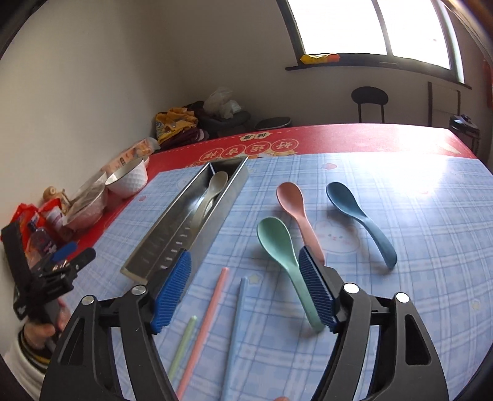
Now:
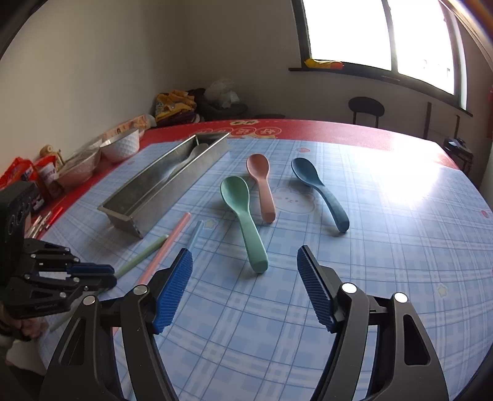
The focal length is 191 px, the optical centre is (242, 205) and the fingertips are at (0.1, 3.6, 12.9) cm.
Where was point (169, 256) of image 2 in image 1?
[217, 322]
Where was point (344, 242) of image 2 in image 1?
[394, 278]
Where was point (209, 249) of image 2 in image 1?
[262, 310]
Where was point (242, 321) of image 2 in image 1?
[309, 379]
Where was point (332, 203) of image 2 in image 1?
[377, 235]
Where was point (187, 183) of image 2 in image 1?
[215, 228]
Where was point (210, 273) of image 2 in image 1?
[269, 337]
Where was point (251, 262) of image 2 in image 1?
[309, 320]
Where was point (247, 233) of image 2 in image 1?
[302, 292]
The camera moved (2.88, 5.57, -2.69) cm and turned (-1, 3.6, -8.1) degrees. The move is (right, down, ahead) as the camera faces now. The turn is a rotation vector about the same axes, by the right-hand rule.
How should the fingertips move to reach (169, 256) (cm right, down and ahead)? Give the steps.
Match in image 1: (217, 322)
Lens distortion: too large to triangulate
Depth ≈ 19.5 cm
Right of the camera ≈ -8.2 cm
Down from the camera ≈ 5.7 cm
From the fingertips = (right, down, depth) - fingertips = (-8.2, 5.7, 19.5) - (0.1, 3.6, 12.9) = (-8.3, 2.1, 6.6) cm
Between the fingers? no
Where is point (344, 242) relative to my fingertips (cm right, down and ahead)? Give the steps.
Match in image 1: (394, 278)
Lens distortion: too large to triangulate
Depth ≈ 17.7 cm
Right of the camera ≈ 10.7 cm
Down from the camera ≈ 3.9 cm
From the fingertips = (right, down, depth) - fingertips = (10.7, 3.9, 17.7) - (0.1, 3.6, 12.9) = (10.6, 0.3, 4.8) cm
Between the fingers? no
